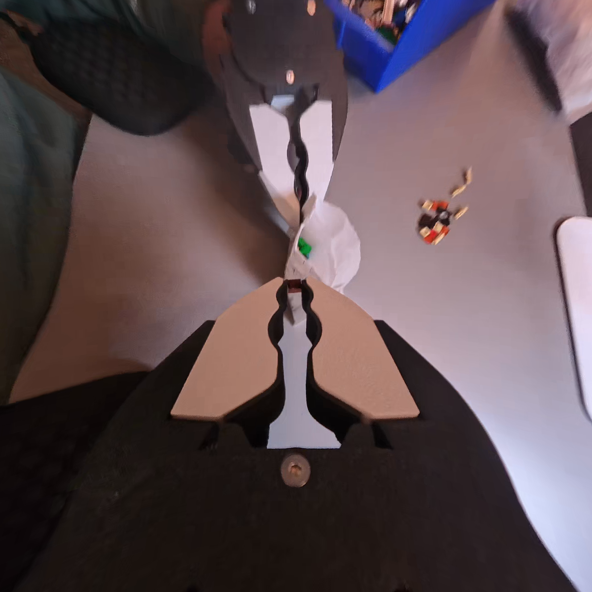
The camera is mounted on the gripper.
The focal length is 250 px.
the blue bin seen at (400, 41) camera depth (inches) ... 9.2
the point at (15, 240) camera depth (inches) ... 7.6
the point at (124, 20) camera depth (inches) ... 9.8
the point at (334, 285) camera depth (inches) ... 6.5
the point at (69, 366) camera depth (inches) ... 8.2
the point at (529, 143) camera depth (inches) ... 12.0
